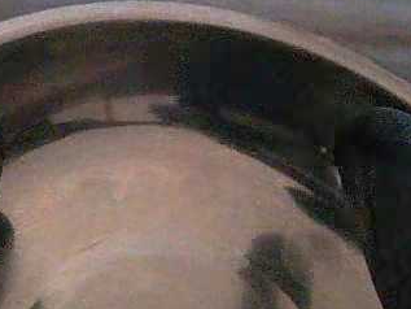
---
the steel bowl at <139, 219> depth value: 4.6 in
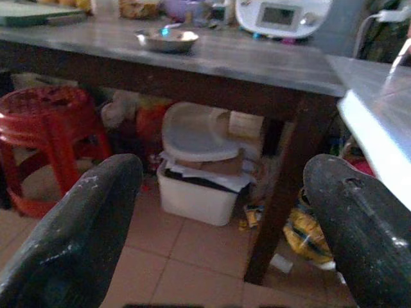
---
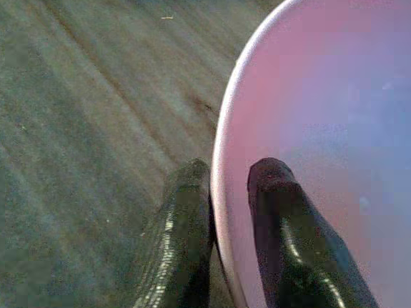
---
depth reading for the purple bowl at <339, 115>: 5.1 in
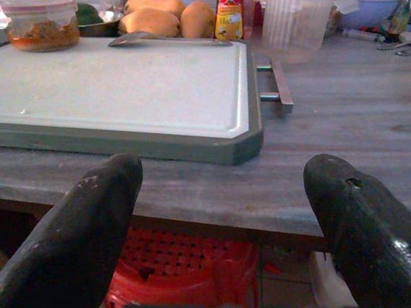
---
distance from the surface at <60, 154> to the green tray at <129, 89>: 3.6 in
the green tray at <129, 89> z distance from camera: 10.0 in
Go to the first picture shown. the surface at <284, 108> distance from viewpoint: 4.9 in
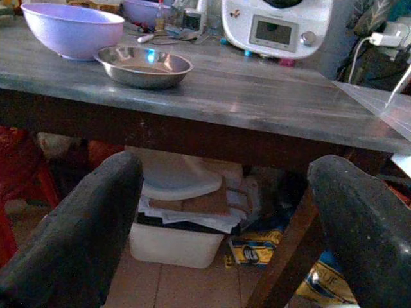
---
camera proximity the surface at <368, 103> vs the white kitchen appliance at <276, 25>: the surface at <368, 103>
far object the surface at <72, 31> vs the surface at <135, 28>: the surface at <135, 28>
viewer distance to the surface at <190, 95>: 14.7 in
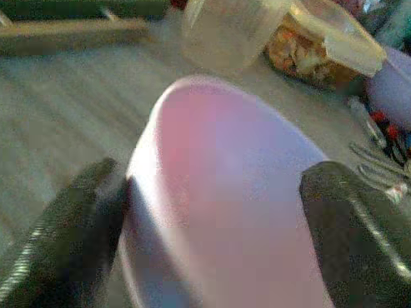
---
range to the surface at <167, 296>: 3.0 in
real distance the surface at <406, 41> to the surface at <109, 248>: 21.8 in
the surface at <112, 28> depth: 9.6 in
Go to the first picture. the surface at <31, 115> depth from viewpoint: 4.5 in
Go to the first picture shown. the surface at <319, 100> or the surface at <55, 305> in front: the surface at <55, 305>
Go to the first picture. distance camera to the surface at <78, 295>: 4.2 in
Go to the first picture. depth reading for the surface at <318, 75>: 4.9 in
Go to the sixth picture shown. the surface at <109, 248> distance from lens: 3.0 in
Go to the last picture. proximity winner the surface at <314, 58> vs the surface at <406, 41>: the surface at <314, 58>
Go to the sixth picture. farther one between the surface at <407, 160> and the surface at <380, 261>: the surface at <407, 160>
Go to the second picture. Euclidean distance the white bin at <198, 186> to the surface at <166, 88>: 17.4 in
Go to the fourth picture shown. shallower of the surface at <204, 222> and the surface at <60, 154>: the surface at <204, 222>
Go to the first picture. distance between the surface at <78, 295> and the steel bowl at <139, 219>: 0.8 in
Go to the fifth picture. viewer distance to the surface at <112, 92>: 13.3 in
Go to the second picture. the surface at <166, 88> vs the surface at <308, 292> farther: the surface at <308, 292>
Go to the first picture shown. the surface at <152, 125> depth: 4.9 in
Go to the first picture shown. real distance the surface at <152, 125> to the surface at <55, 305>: 1.8 in
